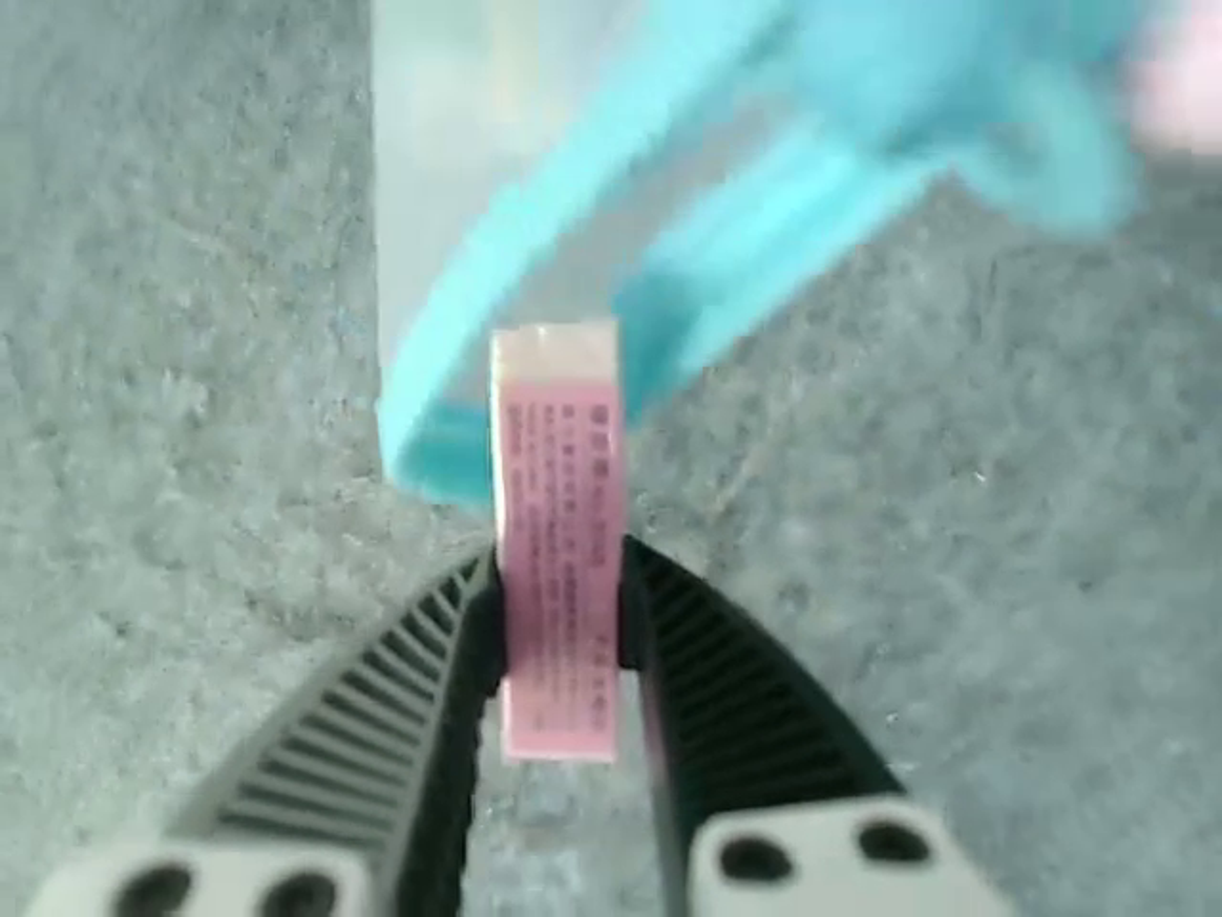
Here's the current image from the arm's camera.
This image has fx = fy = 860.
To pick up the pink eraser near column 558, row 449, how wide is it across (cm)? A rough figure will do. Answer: Approximately 2 cm.
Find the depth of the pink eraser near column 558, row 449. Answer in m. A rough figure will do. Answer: Depth: 0.12 m.
